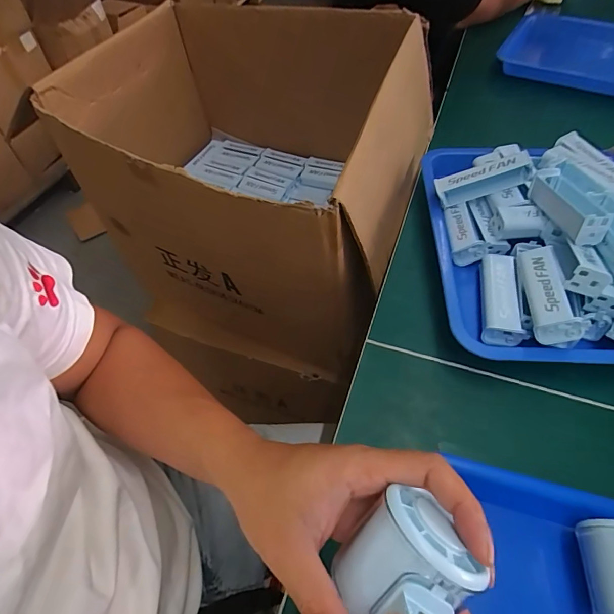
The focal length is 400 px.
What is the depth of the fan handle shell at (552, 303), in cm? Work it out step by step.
Edges: (539, 247), (566, 347)
Physical size ≈ 9.8 cm
Size in the image = √((566 − 539)² + (347 − 247)²) = 104 px
Depth = focal length × physical size / size in the image = 400 × 9.8 / 104 = 37.7 cm
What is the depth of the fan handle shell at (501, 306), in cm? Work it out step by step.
Edges: (504, 255), (505, 346)
Physical size ≈ 9.4 cm
Size in the image = √((505 − 504)² + (346 − 255)²) = 91 px
Depth = focal length × physical size / size in the image = 400 × 9.4 / 91 = 41.3 cm
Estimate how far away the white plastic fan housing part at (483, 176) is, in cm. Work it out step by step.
Edges: (437, 195), (532, 164)
Physical size ≈ 11.5 cm
Size in the image = √((532 − 437)² + (195 − 164)²) = 100 px
Depth = focal length × physical size / size in the image = 400 × 11.5 / 100 = 46.0 cm
